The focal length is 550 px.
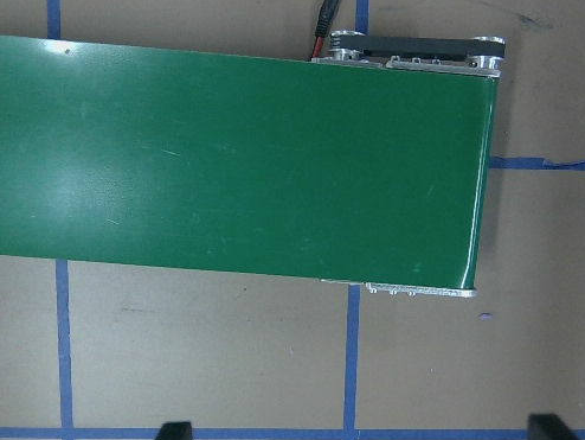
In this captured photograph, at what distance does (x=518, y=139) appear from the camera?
1.457 feet

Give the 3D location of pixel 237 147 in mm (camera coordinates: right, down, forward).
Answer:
(-38, -50, 383)

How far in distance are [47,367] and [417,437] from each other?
0.33m

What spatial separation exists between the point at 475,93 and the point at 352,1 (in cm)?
13.0

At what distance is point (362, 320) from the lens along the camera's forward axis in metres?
0.47

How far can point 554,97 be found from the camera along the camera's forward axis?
0.44m

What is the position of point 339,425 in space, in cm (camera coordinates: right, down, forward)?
(4.1, 18.0, 47.9)

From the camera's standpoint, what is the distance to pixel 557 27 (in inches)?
17.00

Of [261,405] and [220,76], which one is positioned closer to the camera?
[220,76]

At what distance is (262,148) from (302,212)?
5.3 cm

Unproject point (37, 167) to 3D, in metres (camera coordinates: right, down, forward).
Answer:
(-0.177, -0.036, 0.388)

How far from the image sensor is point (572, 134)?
44.3 centimetres

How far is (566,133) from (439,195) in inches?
5.74

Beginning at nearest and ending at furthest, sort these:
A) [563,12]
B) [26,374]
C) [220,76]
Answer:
[220,76], [563,12], [26,374]

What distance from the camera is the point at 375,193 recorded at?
38.5 centimetres

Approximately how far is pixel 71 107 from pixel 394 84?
222mm

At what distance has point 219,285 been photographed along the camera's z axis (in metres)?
0.46

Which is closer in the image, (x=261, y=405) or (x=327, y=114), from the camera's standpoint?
(x=327, y=114)

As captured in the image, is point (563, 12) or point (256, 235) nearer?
point (256, 235)

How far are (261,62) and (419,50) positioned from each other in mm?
110

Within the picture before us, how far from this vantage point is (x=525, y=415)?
1.560ft

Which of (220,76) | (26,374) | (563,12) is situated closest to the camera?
(220,76)

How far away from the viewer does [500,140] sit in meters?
0.44
